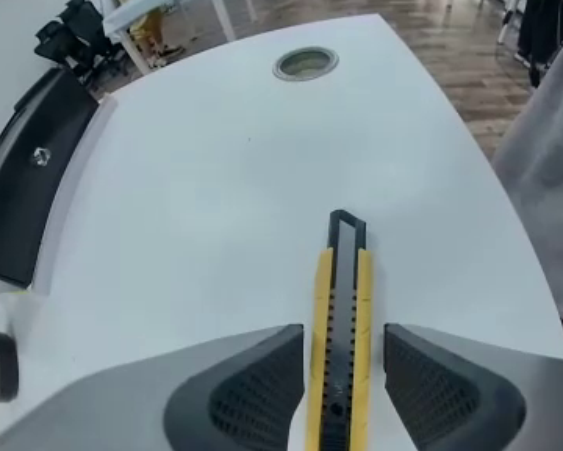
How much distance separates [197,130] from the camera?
0.206 metres

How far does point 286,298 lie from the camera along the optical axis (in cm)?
12.8

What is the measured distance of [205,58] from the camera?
270 millimetres

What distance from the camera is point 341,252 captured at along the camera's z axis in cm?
12.8

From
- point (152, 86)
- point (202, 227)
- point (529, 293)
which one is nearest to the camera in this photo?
point (529, 293)

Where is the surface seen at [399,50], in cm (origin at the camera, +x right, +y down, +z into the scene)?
(11.0, -17.8, 18.2)

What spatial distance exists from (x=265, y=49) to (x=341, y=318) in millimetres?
288

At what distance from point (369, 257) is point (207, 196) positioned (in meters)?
0.119

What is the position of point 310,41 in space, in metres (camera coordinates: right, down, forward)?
(0.022, -0.209, 0.226)

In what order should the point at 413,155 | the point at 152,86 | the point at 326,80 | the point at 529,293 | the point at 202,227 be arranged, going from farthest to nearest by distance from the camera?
1. the point at 152,86
2. the point at 326,80
3. the point at 202,227
4. the point at 413,155
5. the point at 529,293

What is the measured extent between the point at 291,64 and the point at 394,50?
108 millimetres

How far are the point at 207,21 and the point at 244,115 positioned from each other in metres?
3.212

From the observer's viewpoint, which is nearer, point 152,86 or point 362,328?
point 362,328

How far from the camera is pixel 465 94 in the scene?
0.972m

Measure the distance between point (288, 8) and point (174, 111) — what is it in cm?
271.1

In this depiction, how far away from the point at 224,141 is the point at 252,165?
0.040 meters

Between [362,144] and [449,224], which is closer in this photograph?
[449,224]

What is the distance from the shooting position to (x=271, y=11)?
197.7cm

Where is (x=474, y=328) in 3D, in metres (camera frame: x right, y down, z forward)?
(0.093, 0.055, 0.088)

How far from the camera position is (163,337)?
0.140 m

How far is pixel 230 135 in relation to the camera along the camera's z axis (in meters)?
0.191

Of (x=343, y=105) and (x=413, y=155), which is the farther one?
(x=343, y=105)

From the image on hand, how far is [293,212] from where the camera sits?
14.6cm
